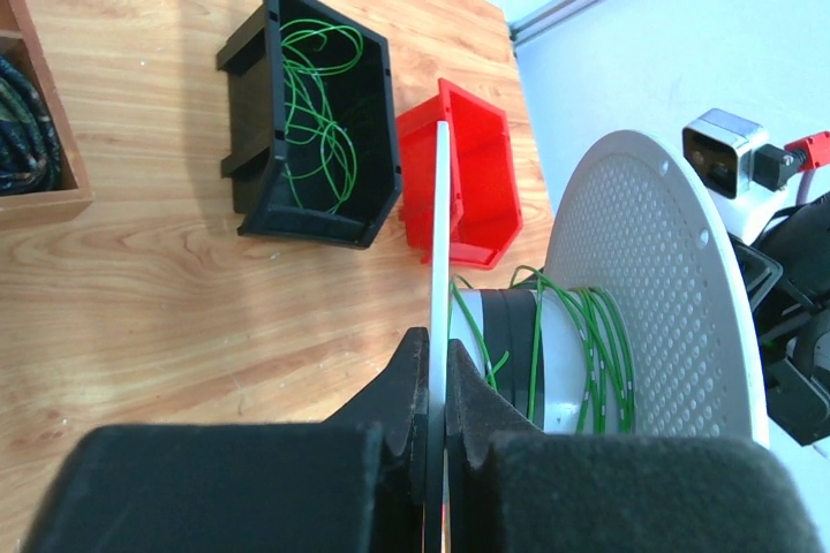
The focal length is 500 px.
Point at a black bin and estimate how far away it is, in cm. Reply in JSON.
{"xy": [312, 169], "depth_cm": 44.3}
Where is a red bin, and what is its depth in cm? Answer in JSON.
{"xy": [485, 207], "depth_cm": 58.4}
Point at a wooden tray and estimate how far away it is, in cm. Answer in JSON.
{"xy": [34, 212], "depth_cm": 25.9}
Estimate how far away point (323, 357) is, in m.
0.421
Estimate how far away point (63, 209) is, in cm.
27.0
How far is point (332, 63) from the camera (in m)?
0.449
